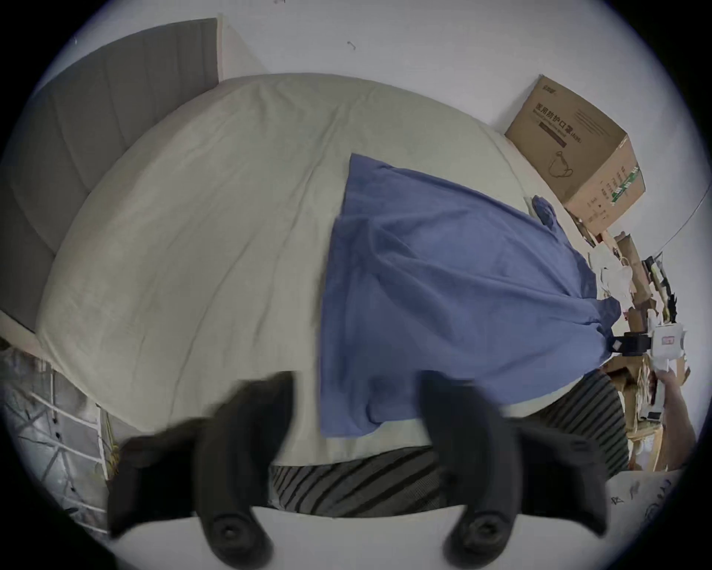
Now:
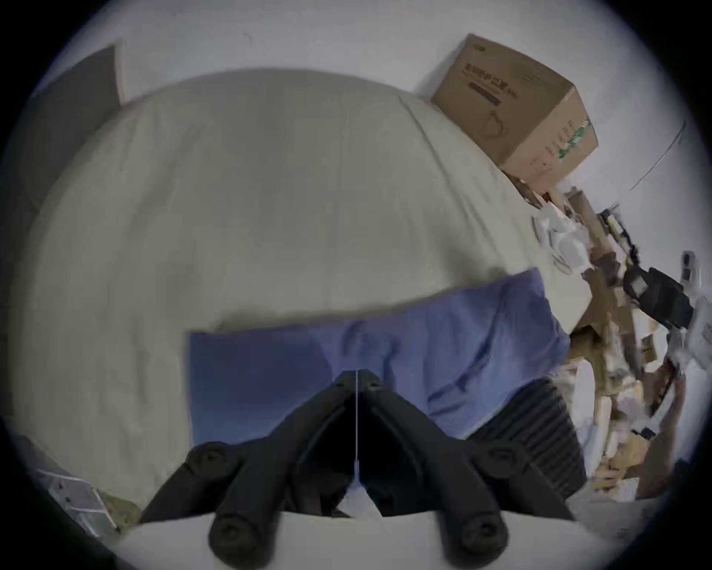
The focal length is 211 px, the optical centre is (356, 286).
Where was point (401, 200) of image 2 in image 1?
[507, 222]
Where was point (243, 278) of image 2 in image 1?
[427, 244]
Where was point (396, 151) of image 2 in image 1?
[496, 184]
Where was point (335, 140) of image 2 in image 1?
[456, 165]
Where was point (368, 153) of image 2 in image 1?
[480, 182]
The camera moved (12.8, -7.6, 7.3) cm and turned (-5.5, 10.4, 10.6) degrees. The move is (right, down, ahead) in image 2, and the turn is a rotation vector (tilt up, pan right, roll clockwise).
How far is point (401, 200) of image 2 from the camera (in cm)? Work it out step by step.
Match in image 1: (507, 222)
Lens distortion: too large to triangulate
Depth ≈ 27.0 cm
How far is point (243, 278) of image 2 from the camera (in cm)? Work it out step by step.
Match in image 1: (427, 244)
Lens distortion: too large to triangulate
Depth ≈ 16.9 cm
